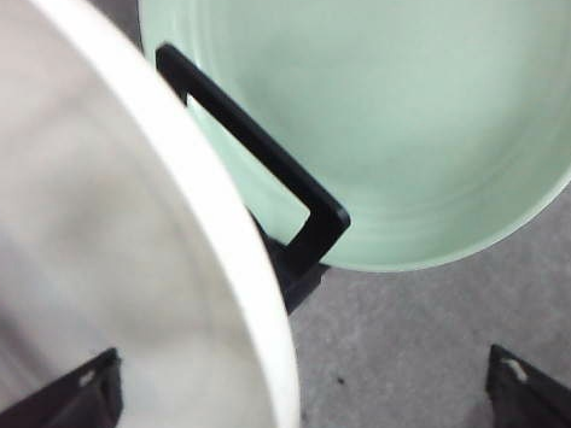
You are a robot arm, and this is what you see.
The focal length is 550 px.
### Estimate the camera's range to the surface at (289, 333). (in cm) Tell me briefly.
Looking through the camera, the surface at (289, 333) is about 10.8 centimetres away.

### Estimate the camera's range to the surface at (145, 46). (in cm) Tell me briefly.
Looking through the camera, the surface at (145, 46) is about 26.1 centimetres away.

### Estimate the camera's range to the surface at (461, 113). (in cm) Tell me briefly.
Looking through the camera, the surface at (461, 113) is about 22.5 centimetres away.

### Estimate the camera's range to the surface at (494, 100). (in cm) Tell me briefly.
Looking through the camera, the surface at (494, 100) is about 21.5 centimetres away.

